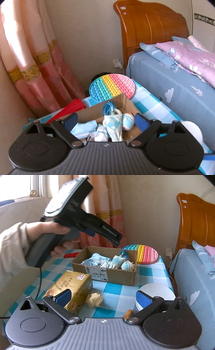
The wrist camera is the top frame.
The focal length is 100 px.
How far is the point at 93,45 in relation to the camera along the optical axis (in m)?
0.953

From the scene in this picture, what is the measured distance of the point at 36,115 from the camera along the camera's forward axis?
47.3cm

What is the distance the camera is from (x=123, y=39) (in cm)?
93.5

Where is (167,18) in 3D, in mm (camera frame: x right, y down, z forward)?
(884, -1034, 959)

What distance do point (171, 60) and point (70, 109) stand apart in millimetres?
876

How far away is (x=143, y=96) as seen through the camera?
381 millimetres

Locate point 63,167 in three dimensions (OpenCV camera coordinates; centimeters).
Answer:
(-2.2, 3.9, 3.7)

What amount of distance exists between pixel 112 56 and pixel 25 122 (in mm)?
1063

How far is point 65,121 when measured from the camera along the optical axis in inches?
4.12

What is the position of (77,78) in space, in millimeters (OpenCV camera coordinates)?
(-313, -129, 1079)

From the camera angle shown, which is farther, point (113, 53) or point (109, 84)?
point (113, 53)

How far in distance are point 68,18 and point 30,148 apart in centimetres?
97.8

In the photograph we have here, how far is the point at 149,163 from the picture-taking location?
0.039m

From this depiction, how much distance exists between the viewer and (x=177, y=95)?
0.584m

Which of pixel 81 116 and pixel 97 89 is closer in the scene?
pixel 81 116

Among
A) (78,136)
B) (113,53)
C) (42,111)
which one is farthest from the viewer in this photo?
(113,53)

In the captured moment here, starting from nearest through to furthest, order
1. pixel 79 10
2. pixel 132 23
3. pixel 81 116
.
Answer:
pixel 81 116 → pixel 79 10 → pixel 132 23

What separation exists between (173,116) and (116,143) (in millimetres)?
328

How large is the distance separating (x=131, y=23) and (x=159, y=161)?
1.073m

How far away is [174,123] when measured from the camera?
3.01 inches

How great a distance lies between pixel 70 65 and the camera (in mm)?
956

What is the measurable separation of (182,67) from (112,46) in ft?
2.518

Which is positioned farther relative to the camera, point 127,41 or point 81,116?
point 127,41
